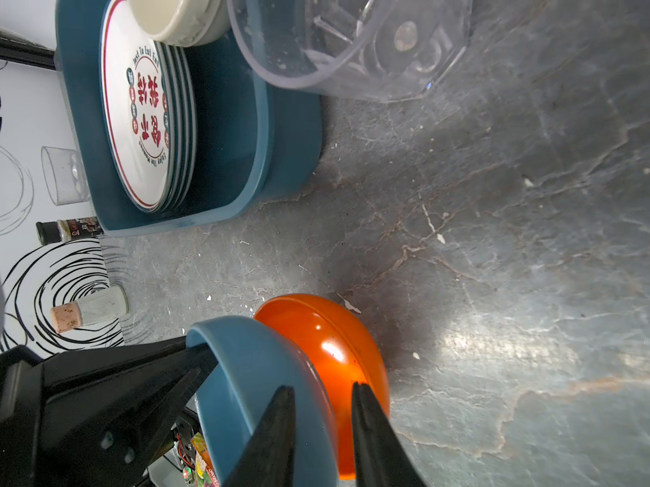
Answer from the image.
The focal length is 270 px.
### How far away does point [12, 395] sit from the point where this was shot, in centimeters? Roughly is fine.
13 cm.

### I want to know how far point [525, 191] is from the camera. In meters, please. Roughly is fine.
0.13 m.

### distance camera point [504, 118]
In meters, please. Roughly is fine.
0.13 m.

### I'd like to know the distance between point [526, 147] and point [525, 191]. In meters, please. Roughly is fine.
0.02 m.

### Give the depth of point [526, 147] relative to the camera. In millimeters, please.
131 mm.

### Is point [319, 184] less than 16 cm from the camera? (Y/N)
N.

